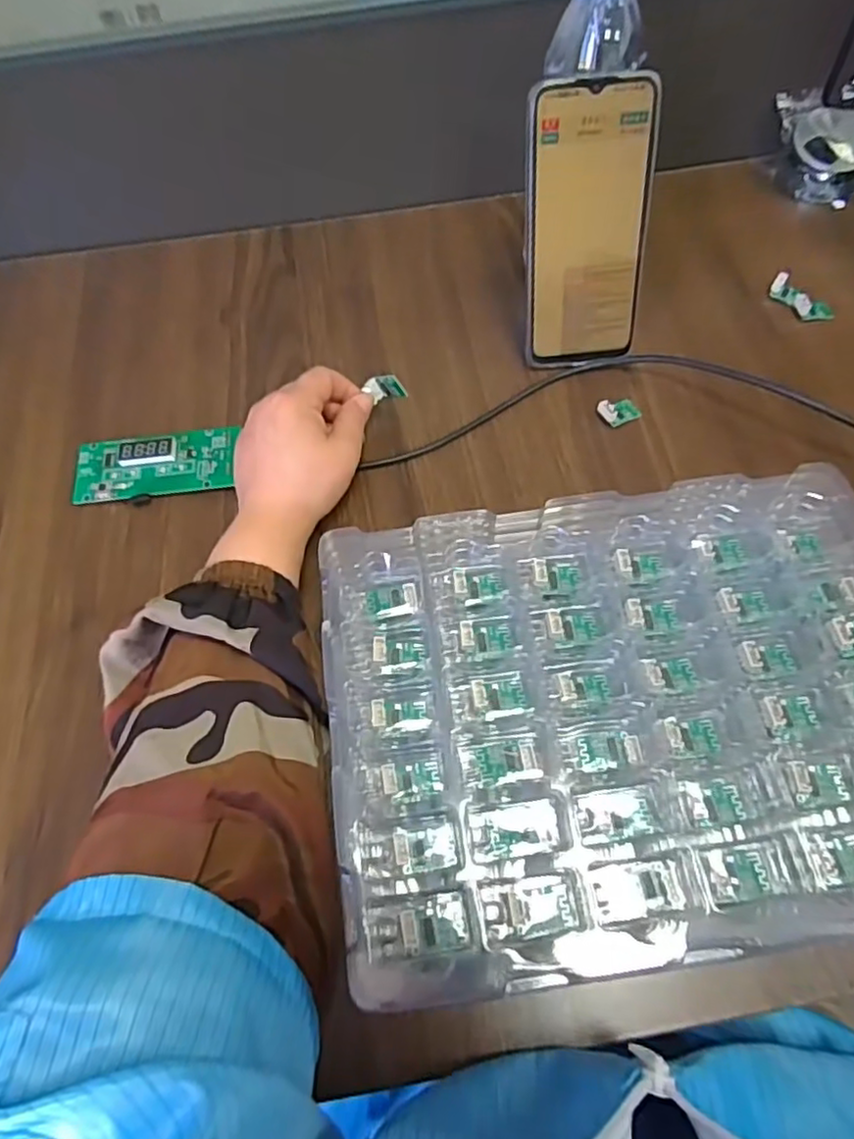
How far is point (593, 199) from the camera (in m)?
0.408
